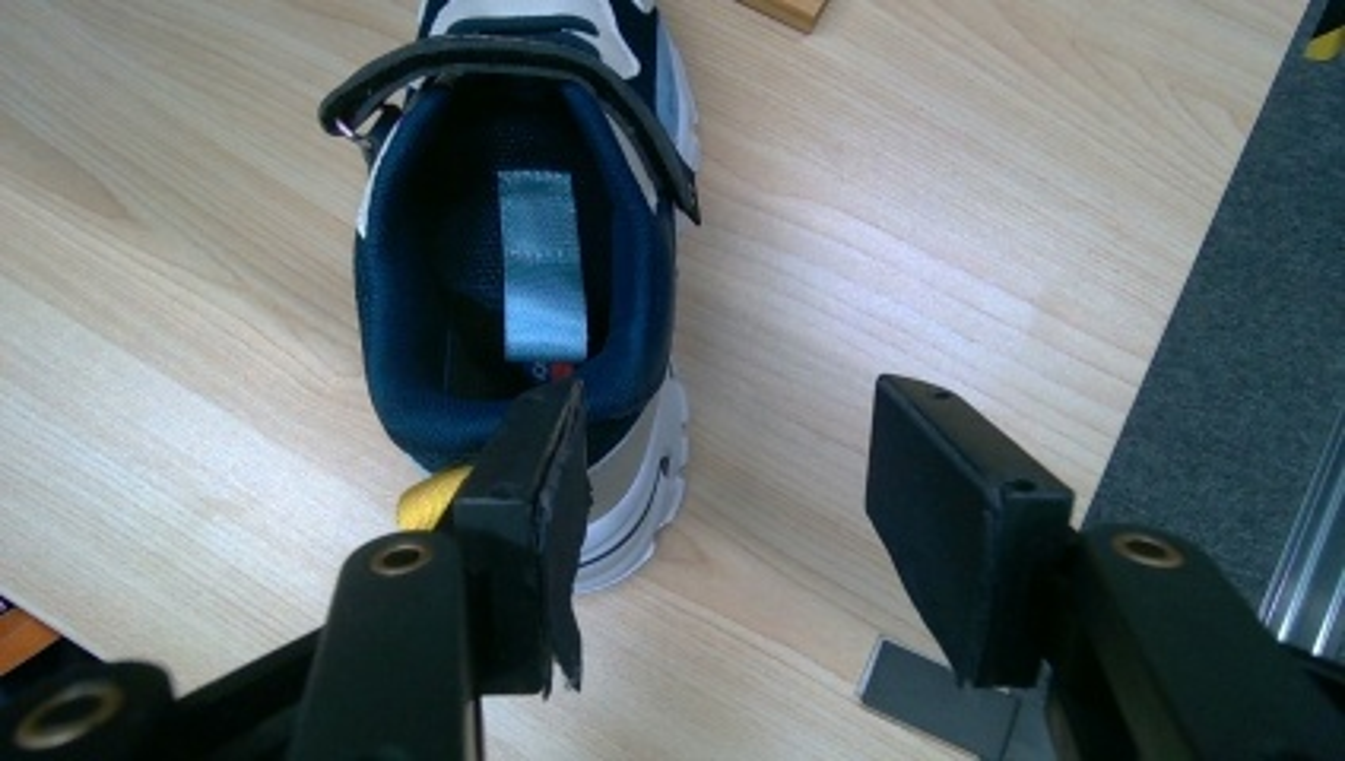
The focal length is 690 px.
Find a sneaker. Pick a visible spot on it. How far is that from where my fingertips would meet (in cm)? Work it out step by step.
Where the fingertips would meet: at (726, 420), depth ≈ 11.2 cm
Sneaker: at (534, 150), depth ≈ 18.9 cm
Ahead = object depth − fingertip depth = 18.9 − 11.2 = 7.7 cm
Right of the fingertips ≈ -4.6 cm
Down from the fingertips ≈ -6.9 cm
Straight-line distance = √(ahead² + right² + down²) = √(7.7² + (-4.6)² + (-6.9)²) = 11.3 cm
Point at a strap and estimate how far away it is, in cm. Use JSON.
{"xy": [452, 55], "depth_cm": 14.7}
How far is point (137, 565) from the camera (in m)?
0.22
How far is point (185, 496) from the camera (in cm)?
22.3
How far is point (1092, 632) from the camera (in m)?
0.06
